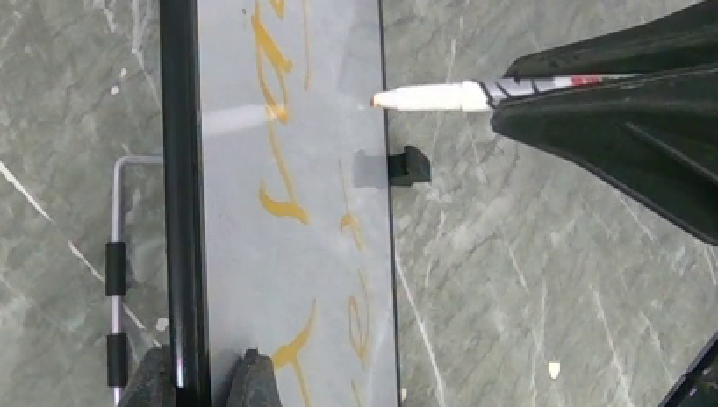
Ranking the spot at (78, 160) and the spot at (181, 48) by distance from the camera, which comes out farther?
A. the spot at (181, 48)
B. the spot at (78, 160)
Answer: B
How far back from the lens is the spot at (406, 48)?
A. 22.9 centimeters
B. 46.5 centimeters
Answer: B
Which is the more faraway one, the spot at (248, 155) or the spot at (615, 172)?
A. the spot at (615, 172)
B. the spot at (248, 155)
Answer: A
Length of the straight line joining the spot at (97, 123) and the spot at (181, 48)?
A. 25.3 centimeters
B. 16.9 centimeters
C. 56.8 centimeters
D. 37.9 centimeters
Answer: A
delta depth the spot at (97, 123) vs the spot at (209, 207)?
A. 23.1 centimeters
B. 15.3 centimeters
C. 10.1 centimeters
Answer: A
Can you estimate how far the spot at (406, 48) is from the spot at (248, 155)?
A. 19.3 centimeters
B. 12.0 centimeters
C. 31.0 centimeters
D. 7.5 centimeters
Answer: C
